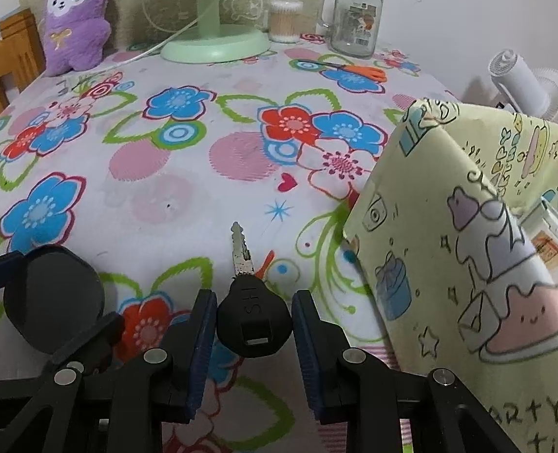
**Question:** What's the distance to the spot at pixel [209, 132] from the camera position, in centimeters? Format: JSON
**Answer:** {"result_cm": 24.7}

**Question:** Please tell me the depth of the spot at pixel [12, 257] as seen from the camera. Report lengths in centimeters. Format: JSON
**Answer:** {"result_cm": 12.1}

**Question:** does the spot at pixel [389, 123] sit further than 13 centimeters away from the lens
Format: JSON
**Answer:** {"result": true}

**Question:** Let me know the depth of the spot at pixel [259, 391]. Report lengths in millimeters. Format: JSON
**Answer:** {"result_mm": 123}

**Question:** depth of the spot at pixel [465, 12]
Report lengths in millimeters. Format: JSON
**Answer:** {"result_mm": 456}

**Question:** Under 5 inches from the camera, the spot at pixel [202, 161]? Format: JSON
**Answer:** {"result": false}

